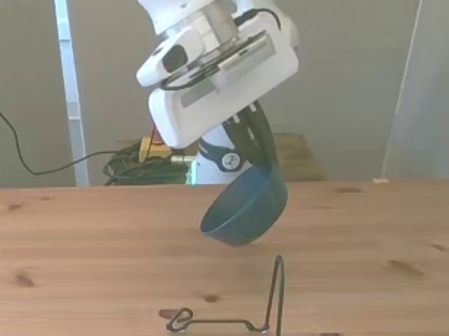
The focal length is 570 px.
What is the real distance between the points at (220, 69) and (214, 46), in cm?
3.9
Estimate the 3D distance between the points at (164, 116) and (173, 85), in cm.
3.6
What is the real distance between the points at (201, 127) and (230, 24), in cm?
12.1
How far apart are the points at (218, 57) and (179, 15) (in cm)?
6.8
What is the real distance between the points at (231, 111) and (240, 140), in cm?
4.2
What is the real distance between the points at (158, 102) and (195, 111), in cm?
4.6
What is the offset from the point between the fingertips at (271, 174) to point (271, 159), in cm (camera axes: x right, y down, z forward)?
-0.3, -1.7, -1.5
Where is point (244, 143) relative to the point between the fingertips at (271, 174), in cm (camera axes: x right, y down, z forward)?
-3.8, -3.6, -2.6
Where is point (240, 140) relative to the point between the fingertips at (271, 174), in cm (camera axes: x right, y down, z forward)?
-4.3, -4.0, -2.3
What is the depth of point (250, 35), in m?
0.688
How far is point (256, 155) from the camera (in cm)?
71.4
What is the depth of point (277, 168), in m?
0.726
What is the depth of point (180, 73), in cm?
65.4
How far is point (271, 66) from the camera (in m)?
0.701
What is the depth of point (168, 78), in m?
0.643
